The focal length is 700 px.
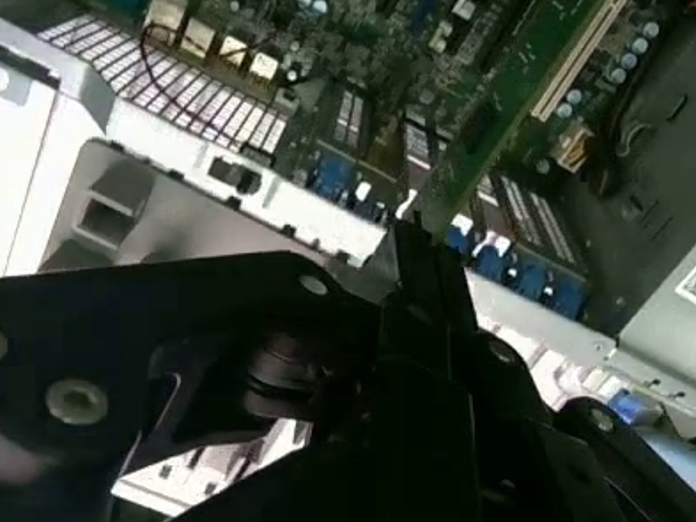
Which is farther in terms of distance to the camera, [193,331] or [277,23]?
[277,23]

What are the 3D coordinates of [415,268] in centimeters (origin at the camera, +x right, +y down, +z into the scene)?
(1.4, 0.2, 14.6)

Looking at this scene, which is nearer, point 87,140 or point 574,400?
point 574,400

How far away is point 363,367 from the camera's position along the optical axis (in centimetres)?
11.7

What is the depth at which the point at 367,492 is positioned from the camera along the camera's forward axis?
3.09 inches

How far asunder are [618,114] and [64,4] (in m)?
0.292

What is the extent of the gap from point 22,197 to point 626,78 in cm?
38.0

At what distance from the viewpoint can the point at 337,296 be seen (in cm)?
11.8

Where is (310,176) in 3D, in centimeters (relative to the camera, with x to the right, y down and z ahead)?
(-1.6, -3.7, 30.9)

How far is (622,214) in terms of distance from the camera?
341 millimetres

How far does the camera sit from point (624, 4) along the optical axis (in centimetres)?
35.8

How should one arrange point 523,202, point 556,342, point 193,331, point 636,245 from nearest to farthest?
1. point 193,331
2. point 556,342
3. point 636,245
4. point 523,202

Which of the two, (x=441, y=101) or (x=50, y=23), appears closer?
(x=50, y=23)

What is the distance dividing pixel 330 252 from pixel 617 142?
193 mm

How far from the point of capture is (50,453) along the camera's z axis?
0.222 ft

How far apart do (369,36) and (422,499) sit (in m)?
0.347

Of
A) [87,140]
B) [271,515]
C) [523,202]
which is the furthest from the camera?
[87,140]

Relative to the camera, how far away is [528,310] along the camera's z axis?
0.288m

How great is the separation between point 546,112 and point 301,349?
314mm

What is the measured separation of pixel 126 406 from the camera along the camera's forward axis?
7.7cm

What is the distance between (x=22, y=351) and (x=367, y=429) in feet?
0.138

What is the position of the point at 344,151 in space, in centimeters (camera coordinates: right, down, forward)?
(-0.1, -4.8, 31.0)

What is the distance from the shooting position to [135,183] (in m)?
0.445
